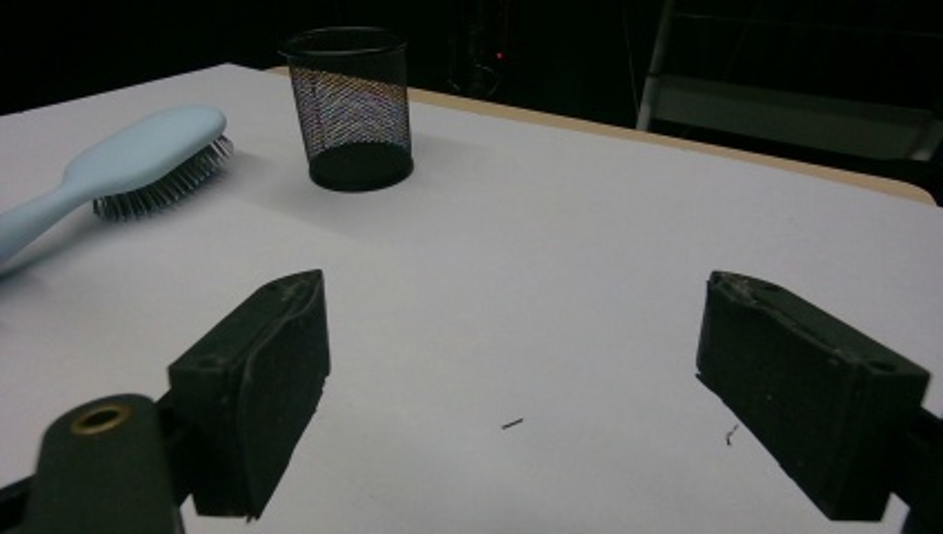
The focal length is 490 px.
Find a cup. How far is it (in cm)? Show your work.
Location: (345, 105)
Endpoints: (298, 111), (409, 105)
Size in pixels = √((409 − 298)² + (111 − 105)²) = 111 px
Actual size ≈ 7.8 cm
Depth = focal length × actual size ÷ size in pixels = 490 × 7.8 ÷ 111 = 34.4 cm
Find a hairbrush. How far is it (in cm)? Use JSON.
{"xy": [143, 152], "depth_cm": 32.3}
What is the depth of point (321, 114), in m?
0.33
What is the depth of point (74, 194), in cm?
29.3
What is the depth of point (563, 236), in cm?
31.2
